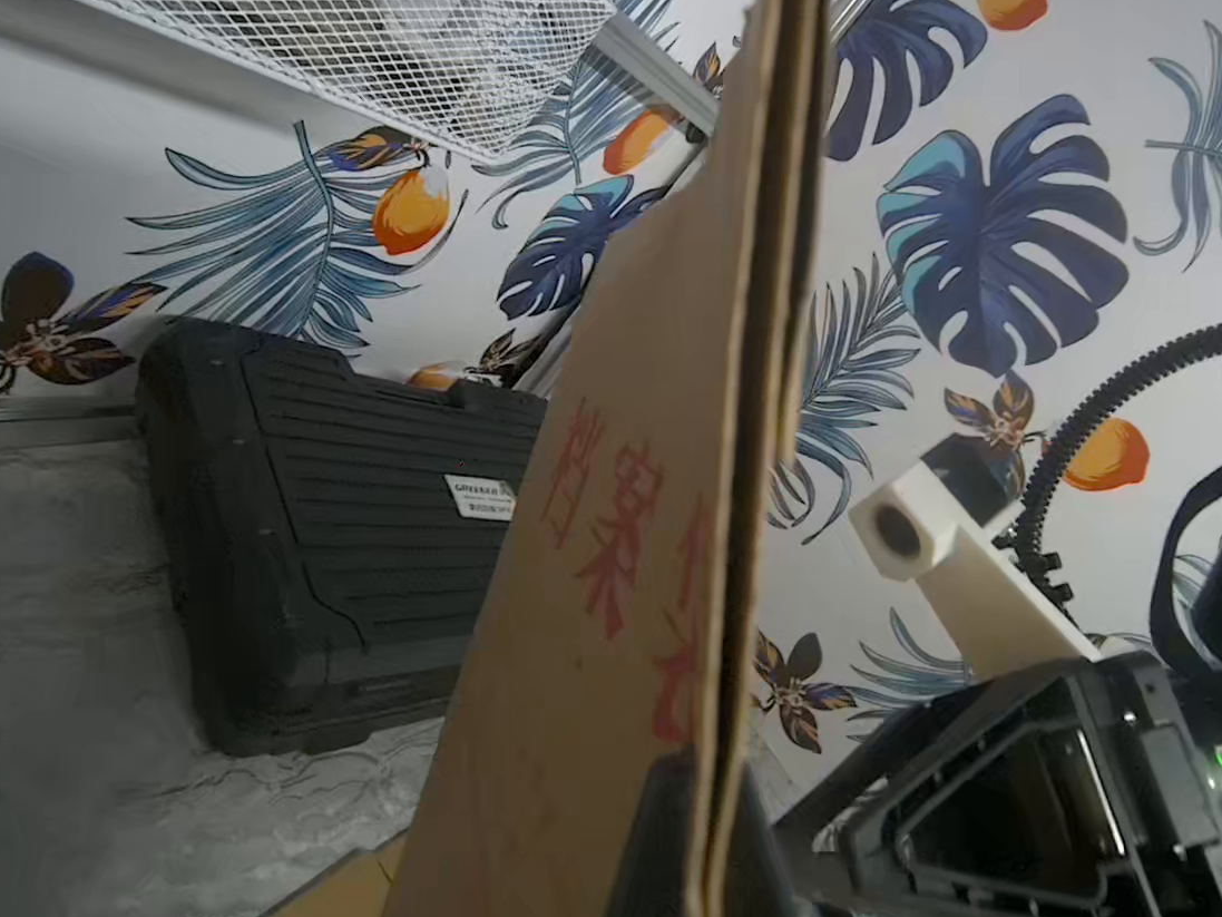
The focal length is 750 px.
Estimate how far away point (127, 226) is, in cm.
45.3
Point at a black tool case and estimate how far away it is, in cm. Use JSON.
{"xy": [333, 565], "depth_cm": 44.6}
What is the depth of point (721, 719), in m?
0.084
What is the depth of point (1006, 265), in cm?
76.4
